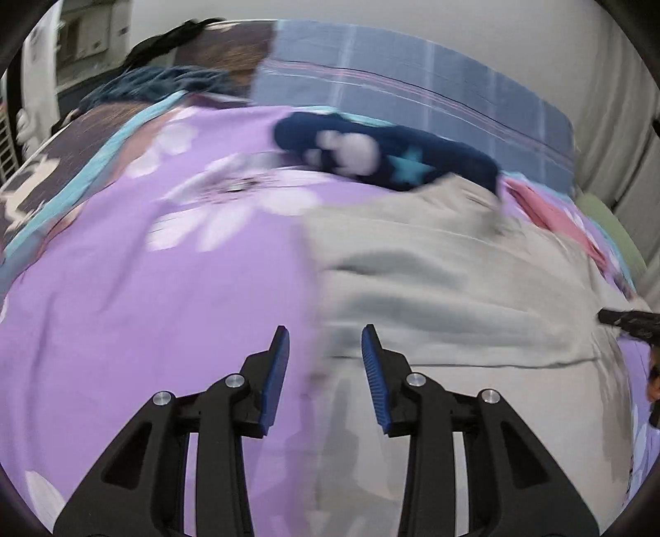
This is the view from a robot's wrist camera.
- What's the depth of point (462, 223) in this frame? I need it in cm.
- 24 cm.
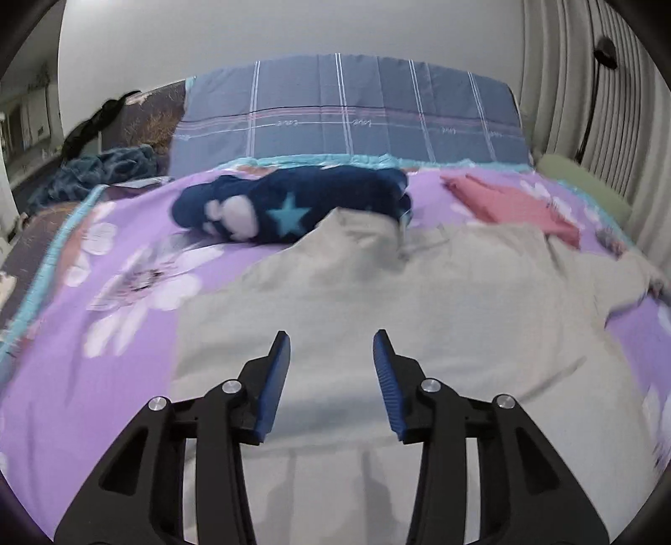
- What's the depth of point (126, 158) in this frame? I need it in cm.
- 63 cm.
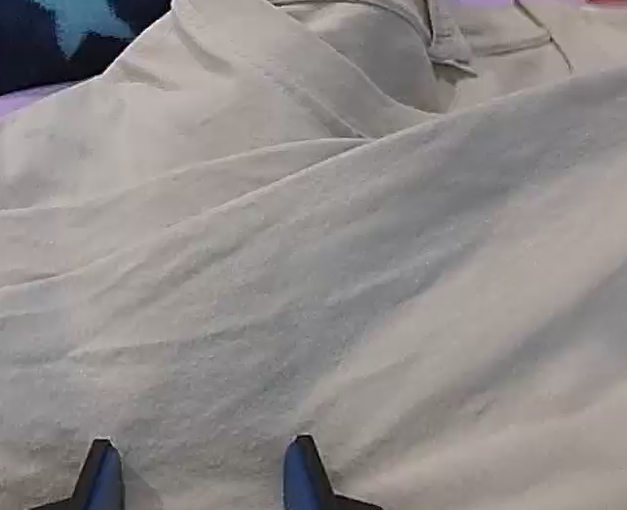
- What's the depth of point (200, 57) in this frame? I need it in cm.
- 17 cm.
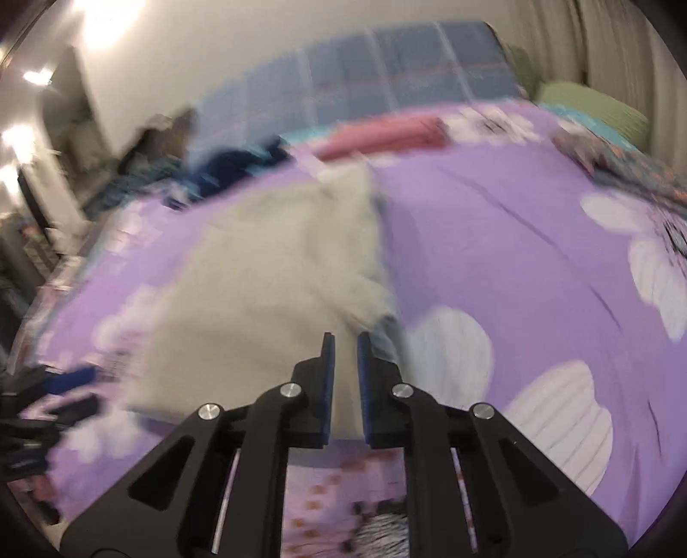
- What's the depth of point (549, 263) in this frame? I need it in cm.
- 13 cm.
